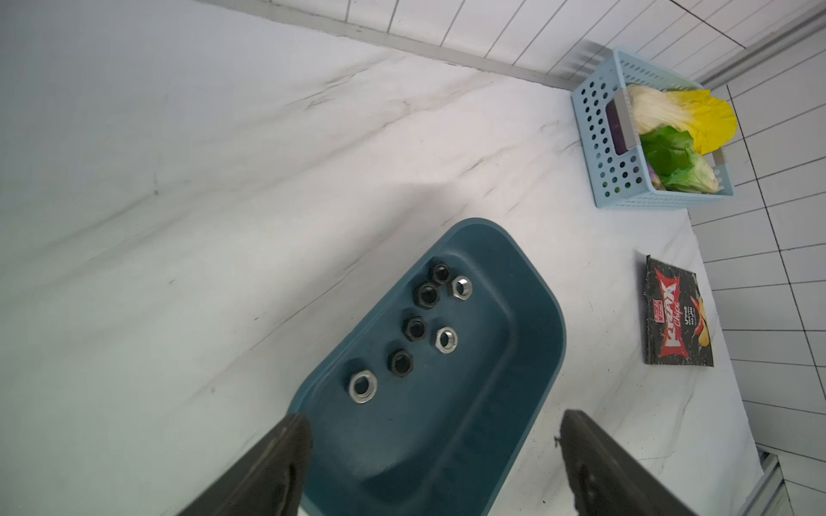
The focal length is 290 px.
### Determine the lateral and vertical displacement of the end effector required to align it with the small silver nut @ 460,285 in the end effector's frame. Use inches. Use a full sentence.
Move the gripper 1.4 in to the right and 3.0 in down.

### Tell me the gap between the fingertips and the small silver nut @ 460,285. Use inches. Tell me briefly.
8.7 in, roughly.

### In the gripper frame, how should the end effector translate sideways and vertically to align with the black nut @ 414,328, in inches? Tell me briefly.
It's 0.5 in to the left and 3.7 in down.

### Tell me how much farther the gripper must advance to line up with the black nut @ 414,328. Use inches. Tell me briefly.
About 6.2 in along the axis.

